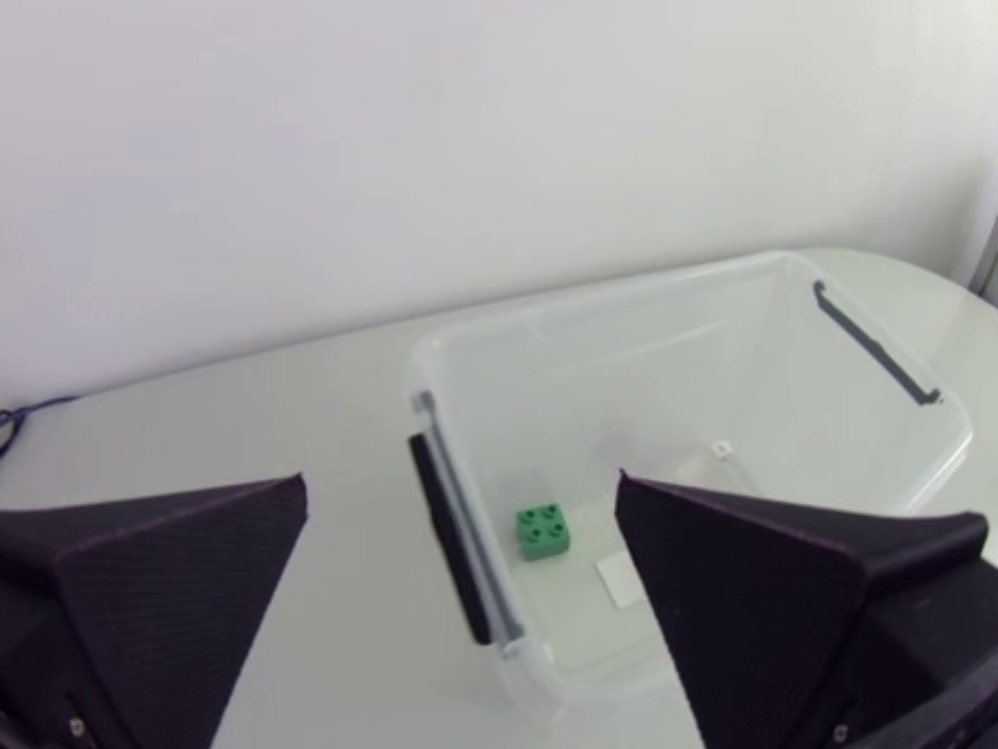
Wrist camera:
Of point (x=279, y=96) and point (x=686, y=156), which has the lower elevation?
It's point (x=686, y=156).
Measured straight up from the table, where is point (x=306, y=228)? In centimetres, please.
Its height is 12.9 cm.
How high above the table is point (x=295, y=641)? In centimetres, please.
Its height is 0.0 cm.
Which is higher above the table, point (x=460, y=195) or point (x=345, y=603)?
It's point (x=460, y=195).
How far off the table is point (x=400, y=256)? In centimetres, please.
It's 7.5 cm up.
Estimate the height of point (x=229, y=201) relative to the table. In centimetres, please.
It's 17.8 cm up.
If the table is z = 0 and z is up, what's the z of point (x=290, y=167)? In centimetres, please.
Its height is 19.6 cm.
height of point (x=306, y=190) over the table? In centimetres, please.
Its height is 16.9 cm.
